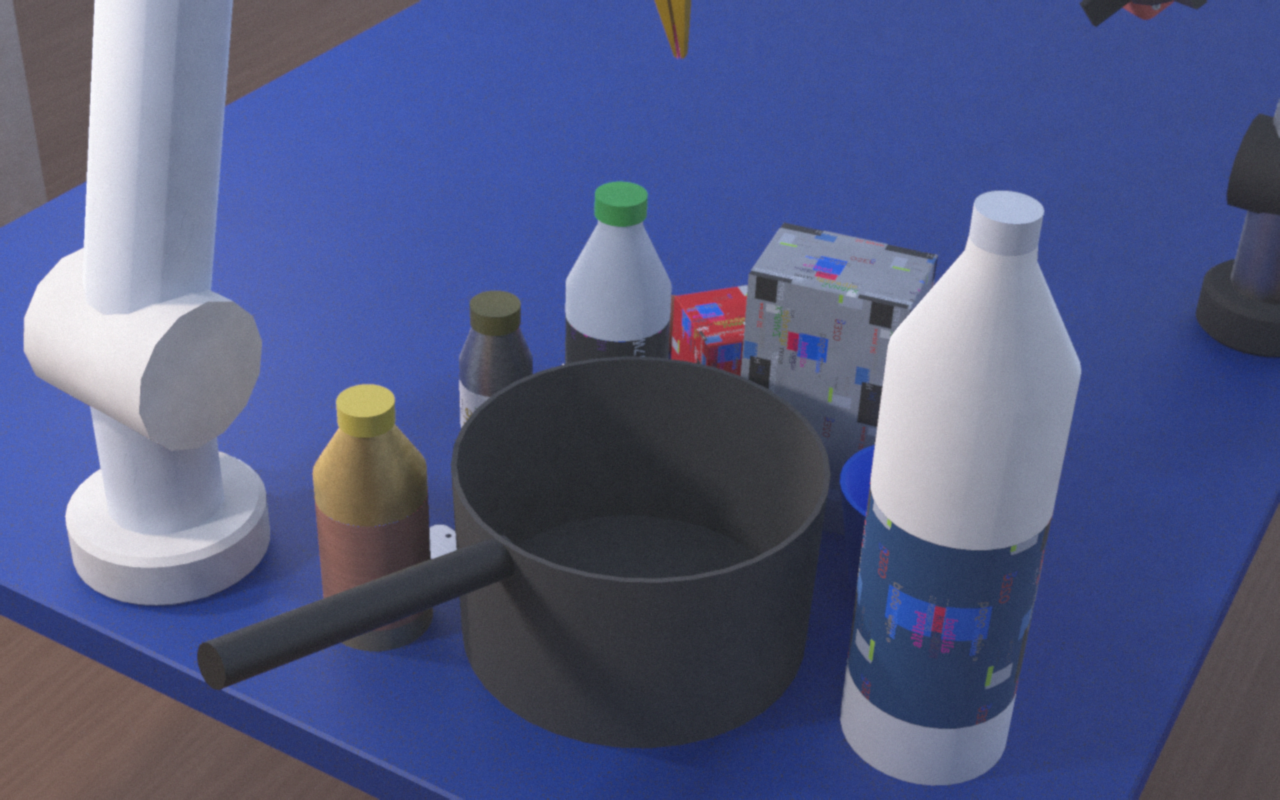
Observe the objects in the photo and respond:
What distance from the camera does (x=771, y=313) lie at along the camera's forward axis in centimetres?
103.0

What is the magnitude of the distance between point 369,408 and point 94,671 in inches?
42.47

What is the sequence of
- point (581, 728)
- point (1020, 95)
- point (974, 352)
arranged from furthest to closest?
point (1020, 95)
point (581, 728)
point (974, 352)

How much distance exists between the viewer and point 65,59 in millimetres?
3127

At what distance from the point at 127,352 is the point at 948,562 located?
430mm

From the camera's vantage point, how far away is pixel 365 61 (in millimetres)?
1640

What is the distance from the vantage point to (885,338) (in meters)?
1.011

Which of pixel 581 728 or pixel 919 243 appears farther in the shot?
pixel 919 243

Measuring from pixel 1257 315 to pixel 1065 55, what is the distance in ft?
1.692

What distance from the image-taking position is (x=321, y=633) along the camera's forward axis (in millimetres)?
818

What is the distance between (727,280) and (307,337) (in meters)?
0.310

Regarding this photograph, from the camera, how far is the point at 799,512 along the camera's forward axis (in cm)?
101.6

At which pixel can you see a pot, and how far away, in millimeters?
[616, 509], 1095 millimeters

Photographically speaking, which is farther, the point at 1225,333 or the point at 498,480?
the point at 1225,333

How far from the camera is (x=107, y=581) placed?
3.333 feet

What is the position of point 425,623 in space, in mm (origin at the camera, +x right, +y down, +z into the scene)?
(-119, 124, 1010)

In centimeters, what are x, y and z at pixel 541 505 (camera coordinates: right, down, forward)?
(-5.8, 6.2, 107.2)

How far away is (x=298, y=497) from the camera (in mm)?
1110
